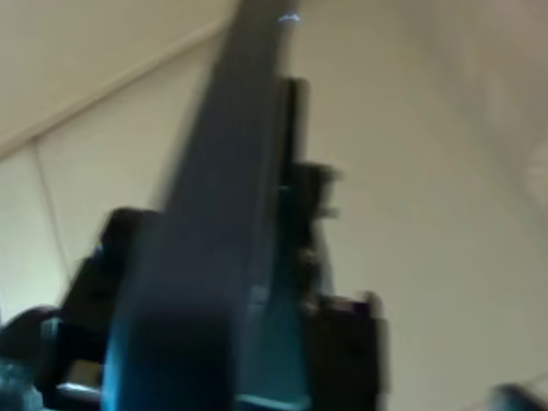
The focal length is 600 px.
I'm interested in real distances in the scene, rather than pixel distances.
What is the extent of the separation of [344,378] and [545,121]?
47.0 centimetres

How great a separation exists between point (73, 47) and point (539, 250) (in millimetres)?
654

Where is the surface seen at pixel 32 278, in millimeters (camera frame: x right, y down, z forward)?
(-379, 114, 945)

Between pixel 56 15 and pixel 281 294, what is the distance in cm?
66.5

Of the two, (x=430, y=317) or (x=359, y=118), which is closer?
(x=430, y=317)

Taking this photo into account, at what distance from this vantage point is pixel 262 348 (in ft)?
0.491

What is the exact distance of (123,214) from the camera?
0.672 ft

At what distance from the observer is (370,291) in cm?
81.2

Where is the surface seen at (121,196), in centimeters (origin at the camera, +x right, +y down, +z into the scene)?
(-23.3, -1.4, 92.2)

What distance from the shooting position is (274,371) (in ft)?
0.495

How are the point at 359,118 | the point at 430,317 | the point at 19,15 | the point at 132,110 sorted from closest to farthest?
the point at 19,15
the point at 430,317
the point at 359,118
the point at 132,110

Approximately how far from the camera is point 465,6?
0.604m

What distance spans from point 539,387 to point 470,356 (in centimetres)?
8.7

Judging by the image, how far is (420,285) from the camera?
2.614 ft

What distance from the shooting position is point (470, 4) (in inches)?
23.08

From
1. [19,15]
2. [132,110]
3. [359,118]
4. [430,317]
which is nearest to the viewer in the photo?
[19,15]

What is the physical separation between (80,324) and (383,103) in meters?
0.725

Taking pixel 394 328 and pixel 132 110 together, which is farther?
pixel 132 110

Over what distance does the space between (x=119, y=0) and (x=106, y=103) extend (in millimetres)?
254

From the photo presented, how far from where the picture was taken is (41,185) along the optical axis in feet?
3.159

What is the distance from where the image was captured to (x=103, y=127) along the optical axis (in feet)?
3.106

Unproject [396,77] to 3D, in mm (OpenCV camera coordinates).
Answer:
(174, -182, 852)

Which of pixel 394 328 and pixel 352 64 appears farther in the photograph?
pixel 352 64
